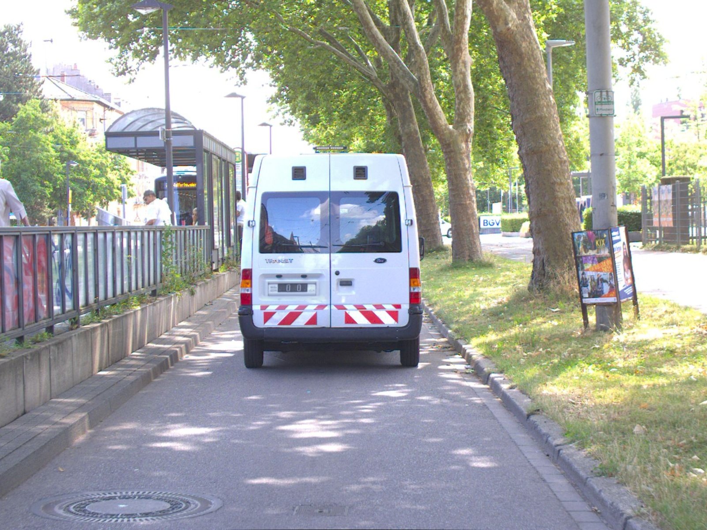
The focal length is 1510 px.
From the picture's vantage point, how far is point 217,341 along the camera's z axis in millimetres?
19942

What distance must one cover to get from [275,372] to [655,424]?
6059 millimetres

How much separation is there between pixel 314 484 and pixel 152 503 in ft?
3.32

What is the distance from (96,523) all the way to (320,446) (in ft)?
9.28

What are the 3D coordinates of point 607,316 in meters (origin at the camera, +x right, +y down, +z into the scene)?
(3.24, 0.66, 19.33)

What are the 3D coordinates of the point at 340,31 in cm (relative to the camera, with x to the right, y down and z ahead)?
(-41, -740, 4831)

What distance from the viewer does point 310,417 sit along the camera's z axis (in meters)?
12.3

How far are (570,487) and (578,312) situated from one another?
11.2 meters

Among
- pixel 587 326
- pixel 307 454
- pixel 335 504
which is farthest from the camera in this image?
pixel 587 326

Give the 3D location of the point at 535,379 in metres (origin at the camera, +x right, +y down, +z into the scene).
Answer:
(1.64, 1.03, 13.67)

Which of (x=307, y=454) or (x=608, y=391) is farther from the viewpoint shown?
(x=608, y=391)

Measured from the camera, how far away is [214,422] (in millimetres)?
11785

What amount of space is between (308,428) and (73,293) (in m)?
3.15

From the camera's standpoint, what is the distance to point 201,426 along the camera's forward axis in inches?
459

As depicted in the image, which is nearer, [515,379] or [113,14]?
[515,379]

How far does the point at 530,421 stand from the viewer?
12.1 meters

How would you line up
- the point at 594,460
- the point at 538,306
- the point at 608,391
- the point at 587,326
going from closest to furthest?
the point at 594,460
the point at 608,391
the point at 587,326
the point at 538,306

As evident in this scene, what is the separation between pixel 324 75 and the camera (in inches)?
2214

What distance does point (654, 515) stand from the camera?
7.49 m

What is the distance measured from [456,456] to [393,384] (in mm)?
4494

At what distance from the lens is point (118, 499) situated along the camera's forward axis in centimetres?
858

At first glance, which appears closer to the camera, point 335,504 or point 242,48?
point 335,504

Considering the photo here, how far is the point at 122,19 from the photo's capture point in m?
41.0
